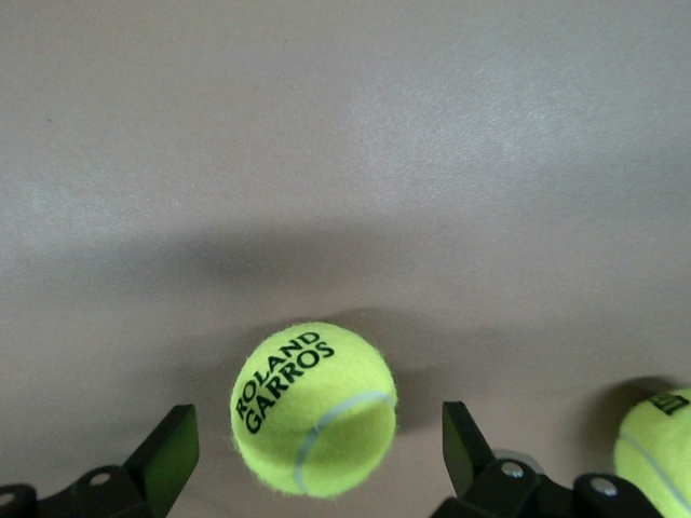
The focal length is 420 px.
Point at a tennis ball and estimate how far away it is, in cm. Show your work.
Location: (313, 396)
Endpoints: (313, 323), (313, 495)
Apparent size = 495 - 323 = 172 px
True size ≈ 6.3 cm
Distance = focal length × true size / apparent size = 420 × 6.3 / 172 = 15.4 cm
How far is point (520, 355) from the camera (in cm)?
19.8
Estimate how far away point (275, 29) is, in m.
0.182
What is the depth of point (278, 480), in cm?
14.7
